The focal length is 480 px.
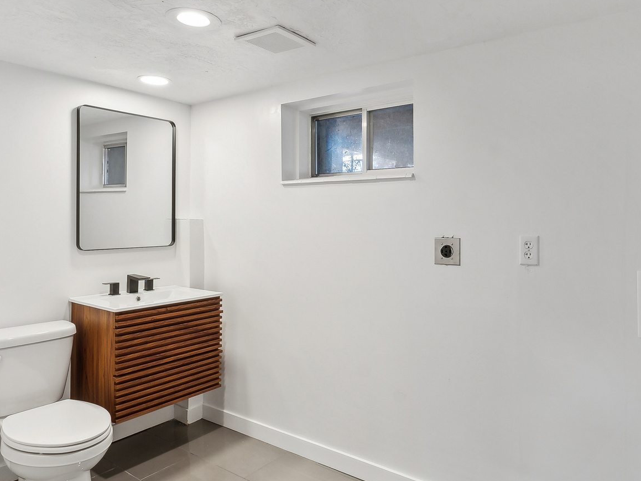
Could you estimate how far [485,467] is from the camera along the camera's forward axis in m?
2.16

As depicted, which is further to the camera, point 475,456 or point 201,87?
point 201,87

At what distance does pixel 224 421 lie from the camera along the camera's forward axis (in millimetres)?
3270

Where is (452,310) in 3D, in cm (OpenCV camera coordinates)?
(62, 32, 222)

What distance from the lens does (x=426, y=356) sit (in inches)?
91.2

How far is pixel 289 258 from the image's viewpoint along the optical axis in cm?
287

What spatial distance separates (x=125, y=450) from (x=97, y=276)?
1.03 m

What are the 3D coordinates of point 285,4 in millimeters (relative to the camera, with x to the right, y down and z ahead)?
(-124, -877, 1768)

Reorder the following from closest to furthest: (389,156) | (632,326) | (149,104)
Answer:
(632,326)
(389,156)
(149,104)

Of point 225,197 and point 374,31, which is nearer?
point 374,31

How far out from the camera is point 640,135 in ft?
5.61

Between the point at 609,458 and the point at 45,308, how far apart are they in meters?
2.80

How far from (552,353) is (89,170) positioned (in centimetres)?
262

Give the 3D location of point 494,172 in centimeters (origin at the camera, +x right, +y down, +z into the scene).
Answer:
(77, -30, 207)

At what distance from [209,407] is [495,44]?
2.81 m

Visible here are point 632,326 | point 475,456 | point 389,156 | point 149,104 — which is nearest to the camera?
point 632,326

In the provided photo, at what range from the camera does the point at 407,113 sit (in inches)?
98.4

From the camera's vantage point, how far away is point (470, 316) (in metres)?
2.16

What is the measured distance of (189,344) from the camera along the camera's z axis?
2.92 meters

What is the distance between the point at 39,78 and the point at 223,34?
1.24 meters

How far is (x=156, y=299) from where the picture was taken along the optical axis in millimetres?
2903

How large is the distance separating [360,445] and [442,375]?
2.19 ft

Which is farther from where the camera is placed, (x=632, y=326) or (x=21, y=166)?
(x=21, y=166)
